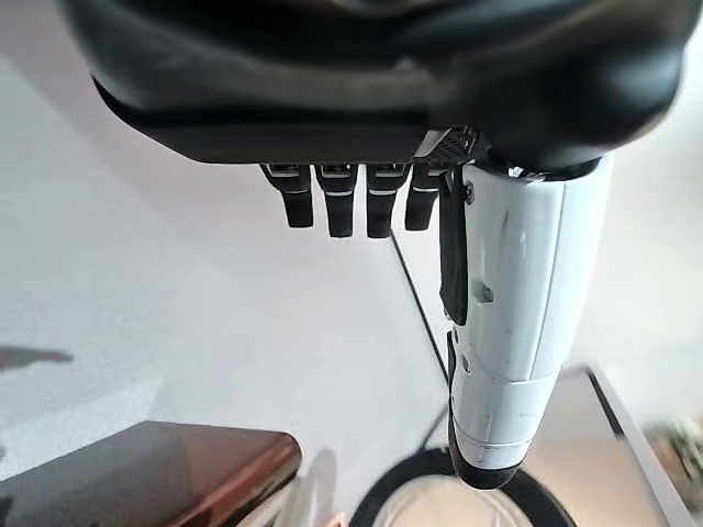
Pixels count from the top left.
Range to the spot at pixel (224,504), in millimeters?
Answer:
359 mm
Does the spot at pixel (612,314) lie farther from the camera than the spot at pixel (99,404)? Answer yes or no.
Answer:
Yes
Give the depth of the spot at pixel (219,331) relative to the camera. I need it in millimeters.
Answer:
789 mm
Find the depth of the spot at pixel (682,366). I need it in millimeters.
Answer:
1594 mm
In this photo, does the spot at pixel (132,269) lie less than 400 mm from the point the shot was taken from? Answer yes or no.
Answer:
No
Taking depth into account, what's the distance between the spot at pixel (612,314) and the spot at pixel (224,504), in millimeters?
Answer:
1777 mm
